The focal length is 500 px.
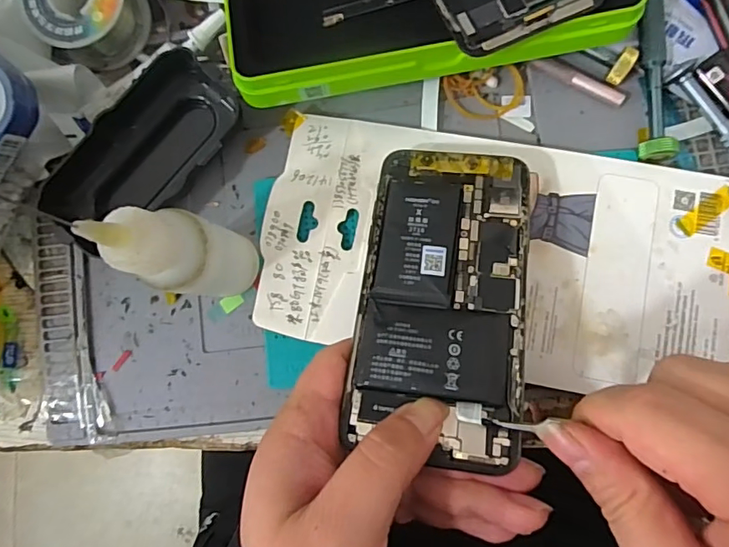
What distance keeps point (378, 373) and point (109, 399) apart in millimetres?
159

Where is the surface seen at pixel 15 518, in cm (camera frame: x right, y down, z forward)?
(-71.4, 50.0, 102.5)

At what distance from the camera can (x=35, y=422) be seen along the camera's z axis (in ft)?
0.895

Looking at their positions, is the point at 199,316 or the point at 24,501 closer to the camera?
the point at 199,316

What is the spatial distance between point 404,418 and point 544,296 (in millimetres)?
105

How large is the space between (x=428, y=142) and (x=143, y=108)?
15.2 centimetres

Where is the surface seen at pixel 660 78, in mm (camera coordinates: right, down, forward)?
(149, -98, 252)

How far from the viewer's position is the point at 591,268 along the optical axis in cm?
24.9

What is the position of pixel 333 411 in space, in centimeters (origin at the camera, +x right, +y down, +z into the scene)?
(-1.2, 5.4, 19.8)

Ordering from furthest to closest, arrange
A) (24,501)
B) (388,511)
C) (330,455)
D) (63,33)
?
(24,501) → (63,33) → (330,455) → (388,511)

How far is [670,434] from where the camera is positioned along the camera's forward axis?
0.477ft

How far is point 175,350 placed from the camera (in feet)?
0.871

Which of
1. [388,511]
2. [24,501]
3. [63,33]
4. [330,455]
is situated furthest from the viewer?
[24,501]

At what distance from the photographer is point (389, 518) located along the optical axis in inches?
6.55

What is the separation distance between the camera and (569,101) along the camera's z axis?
0.265 m

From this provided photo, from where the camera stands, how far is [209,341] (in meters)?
0.267

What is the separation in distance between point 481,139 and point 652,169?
8.6 centimetres

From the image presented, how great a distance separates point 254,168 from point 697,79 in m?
0.231

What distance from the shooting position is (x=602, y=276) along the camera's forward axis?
9.76 inches

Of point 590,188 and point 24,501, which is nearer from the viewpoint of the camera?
point 590,188

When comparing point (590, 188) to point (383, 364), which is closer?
point (383, 364)

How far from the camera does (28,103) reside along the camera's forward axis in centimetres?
23.6

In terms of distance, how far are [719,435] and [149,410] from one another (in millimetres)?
249
